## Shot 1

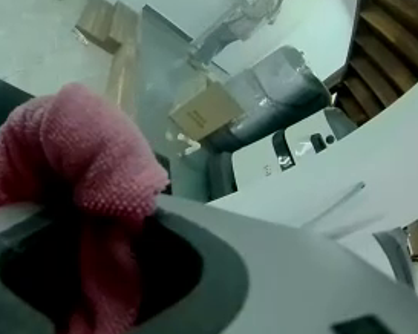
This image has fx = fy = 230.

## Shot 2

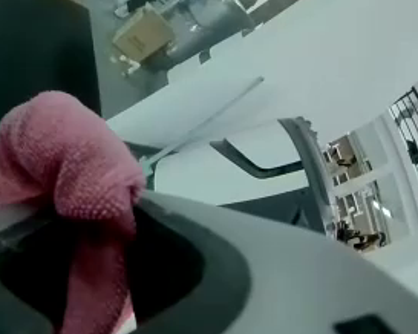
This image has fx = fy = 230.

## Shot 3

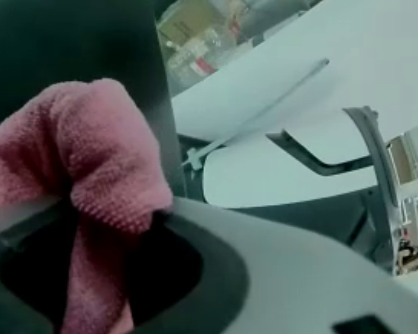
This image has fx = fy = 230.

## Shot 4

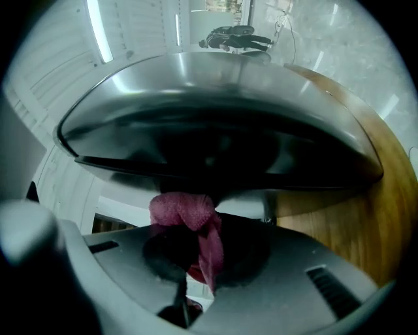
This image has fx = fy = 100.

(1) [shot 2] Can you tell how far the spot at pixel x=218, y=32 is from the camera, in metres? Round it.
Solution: 2.0 m
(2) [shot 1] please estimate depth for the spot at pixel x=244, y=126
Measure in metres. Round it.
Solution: 2.2 m
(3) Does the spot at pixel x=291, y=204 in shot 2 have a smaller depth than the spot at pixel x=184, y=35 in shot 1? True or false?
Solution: true
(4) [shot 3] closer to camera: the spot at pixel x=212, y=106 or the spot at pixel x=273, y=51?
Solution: the spot at pixel x=273, y=51
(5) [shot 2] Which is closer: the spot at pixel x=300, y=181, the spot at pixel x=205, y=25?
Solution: the spot at pixel x=300, y=181
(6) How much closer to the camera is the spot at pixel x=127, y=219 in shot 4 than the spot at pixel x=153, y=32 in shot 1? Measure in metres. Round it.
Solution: 1.7 m
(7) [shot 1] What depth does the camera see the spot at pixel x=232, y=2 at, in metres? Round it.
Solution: 2.8 m
